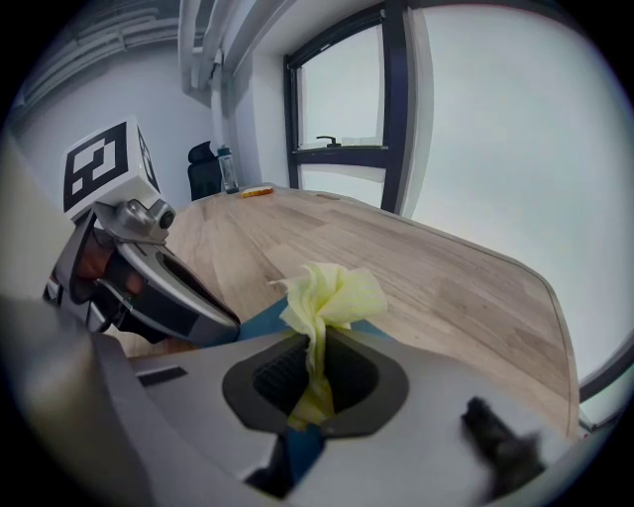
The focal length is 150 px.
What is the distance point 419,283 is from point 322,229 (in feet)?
0.645

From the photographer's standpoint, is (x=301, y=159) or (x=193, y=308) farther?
(x=301, y=159)

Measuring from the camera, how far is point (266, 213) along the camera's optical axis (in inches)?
15.48

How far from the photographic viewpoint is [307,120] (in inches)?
36.41

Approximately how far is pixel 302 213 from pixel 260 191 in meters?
0.351

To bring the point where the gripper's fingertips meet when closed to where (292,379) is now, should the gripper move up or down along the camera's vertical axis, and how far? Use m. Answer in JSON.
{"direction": "down", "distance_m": 0.024}

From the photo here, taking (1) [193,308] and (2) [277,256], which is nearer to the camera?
(1) [193,308]

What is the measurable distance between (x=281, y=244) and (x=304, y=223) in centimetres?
9.2

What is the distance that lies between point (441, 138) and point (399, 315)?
75.1cm

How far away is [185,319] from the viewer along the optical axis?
2.84 inches

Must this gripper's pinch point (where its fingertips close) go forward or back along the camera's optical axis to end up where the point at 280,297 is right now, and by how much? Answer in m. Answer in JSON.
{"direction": "forward", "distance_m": 0.050}

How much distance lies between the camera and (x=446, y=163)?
462mm

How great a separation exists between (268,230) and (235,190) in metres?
0.626

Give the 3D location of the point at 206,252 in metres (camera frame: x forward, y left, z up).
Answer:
(0.240, 0.211, 0.003)

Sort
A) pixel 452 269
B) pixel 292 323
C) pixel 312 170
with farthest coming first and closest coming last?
pixel 312 170, pixel 452 269, pixel 292 323

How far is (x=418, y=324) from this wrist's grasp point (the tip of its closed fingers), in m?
0.105

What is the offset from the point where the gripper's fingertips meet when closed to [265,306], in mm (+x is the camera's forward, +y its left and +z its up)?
(40, 49, -2)

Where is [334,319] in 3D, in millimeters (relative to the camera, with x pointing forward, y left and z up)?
(100, -10, -46)

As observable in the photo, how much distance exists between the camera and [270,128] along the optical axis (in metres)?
0.937

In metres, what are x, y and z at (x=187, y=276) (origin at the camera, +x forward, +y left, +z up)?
(0.112, 0.123, -0.021)

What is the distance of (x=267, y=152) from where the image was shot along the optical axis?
102.4cm

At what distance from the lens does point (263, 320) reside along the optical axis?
0.404ft

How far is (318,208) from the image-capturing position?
0.408 m

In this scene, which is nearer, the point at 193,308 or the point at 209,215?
the point at 193,308

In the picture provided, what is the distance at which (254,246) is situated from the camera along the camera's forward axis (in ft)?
0.815

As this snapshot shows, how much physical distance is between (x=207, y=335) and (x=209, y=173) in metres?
1.706

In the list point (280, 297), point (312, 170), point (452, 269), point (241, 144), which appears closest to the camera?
point (280, 297)
